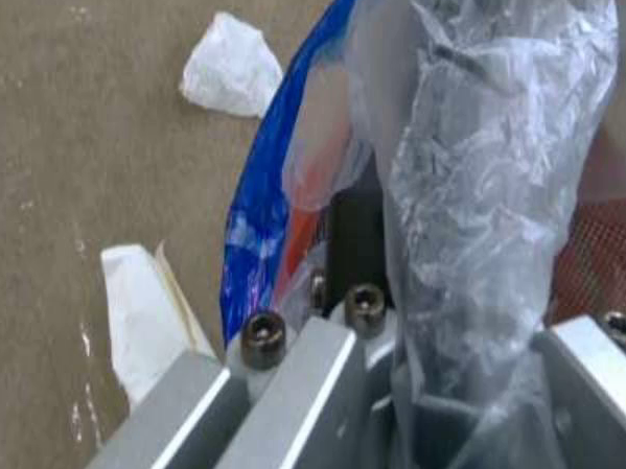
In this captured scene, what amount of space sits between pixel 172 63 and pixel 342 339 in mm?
473

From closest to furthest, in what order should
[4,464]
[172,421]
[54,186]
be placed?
[172,421], [4,464], [54,186]

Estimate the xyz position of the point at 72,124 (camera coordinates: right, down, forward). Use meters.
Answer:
(-0.211, -0.074, 0.466)

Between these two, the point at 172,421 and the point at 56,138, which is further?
the point at 56,138

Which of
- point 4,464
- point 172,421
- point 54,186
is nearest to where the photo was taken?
point 172,421

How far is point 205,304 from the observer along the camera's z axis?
1.524 feet

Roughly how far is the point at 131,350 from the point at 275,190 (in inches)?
10.48

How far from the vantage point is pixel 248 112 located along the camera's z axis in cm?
52.0

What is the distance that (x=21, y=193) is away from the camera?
43.8 centimetres

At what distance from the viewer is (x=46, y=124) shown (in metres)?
0.459

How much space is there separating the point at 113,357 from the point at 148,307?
0.035 metres

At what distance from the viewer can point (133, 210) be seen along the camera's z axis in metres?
0.464

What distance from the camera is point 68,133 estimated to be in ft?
1.520

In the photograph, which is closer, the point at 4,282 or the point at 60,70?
the point at 4,282

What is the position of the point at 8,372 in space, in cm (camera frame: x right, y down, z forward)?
(-22.3, 7.5, 40.4)

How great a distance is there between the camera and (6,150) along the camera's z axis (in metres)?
0.443

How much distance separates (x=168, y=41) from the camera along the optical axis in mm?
519

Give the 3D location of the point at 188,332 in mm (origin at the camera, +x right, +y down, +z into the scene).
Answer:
(-95, 56, 412)

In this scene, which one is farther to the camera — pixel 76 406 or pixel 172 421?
pixel 76 406

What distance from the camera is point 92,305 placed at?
1.423 feet

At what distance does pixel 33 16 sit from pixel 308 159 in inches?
17.50

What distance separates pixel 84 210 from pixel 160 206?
2.41 inches
